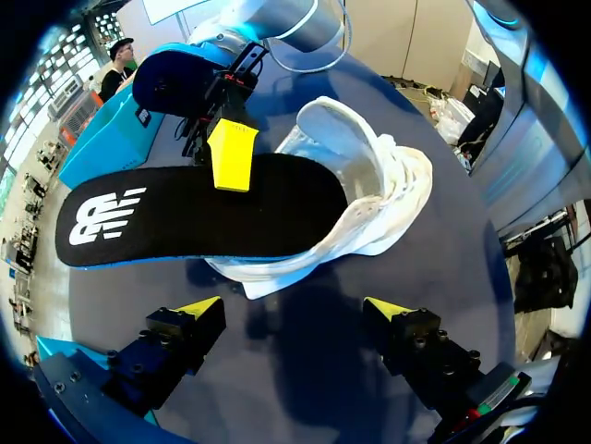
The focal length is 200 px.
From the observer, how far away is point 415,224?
22.8 cm

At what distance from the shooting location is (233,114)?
0.10 meters

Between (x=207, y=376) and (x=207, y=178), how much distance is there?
0.23 metres

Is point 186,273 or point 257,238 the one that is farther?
point 186,273

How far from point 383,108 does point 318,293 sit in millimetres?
389

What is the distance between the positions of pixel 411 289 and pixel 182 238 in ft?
0.78

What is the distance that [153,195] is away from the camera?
0.259 ft

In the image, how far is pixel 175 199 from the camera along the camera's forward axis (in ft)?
0.28

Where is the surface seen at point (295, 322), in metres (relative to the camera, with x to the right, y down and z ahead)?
(0.001, 0.105, 0.196)

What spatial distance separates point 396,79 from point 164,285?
2727mm

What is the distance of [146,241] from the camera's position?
71 mm

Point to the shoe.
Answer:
(369, 199)

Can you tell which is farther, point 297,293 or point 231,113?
point 297,293

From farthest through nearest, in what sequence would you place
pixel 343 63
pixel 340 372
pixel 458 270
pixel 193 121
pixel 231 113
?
pixel 343 63 → pixel 458 270 → pixel 340 372 → pixel 193 121 → pixel 231 113

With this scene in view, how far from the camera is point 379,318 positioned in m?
0.09

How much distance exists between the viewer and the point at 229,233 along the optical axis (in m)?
0.10

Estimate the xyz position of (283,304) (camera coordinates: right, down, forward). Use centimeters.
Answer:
(-1.1, 8.7, 20.5)

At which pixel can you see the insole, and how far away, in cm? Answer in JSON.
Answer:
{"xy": [194, 216], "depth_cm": 9.1}

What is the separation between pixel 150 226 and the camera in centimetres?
7.4
